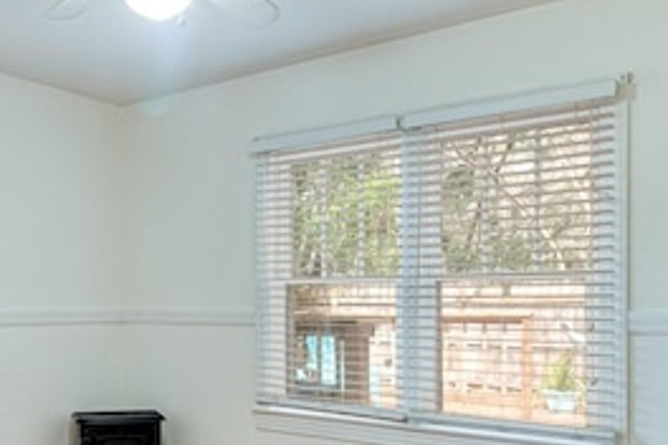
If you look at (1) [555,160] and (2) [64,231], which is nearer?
(1) [555,160]

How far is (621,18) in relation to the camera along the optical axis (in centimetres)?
351

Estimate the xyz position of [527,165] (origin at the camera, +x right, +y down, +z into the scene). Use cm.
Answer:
(78, -22, 363)

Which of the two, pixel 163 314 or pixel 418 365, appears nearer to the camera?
pixel 418 365

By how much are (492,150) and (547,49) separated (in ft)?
1.45

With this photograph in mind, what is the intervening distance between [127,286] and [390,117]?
1887mm

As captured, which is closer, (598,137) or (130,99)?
(598,137)

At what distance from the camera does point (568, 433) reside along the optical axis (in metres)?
3.41

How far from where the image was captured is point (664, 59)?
3431 mm

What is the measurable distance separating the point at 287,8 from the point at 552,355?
183 centimetres

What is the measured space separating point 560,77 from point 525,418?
1.43 metres

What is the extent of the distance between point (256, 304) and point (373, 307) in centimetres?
66

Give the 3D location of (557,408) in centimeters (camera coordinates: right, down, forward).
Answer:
(91, 80, 345)

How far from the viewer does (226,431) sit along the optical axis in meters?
4.21

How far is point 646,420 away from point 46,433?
2920 millimetres

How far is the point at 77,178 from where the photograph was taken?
14.5ft

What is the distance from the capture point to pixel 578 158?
139 inches

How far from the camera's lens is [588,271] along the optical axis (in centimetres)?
345

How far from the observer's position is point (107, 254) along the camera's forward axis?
4.57 m

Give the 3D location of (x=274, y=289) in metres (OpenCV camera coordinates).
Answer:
(-0.33, 0.36, 4.18)

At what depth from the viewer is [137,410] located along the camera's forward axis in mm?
4413
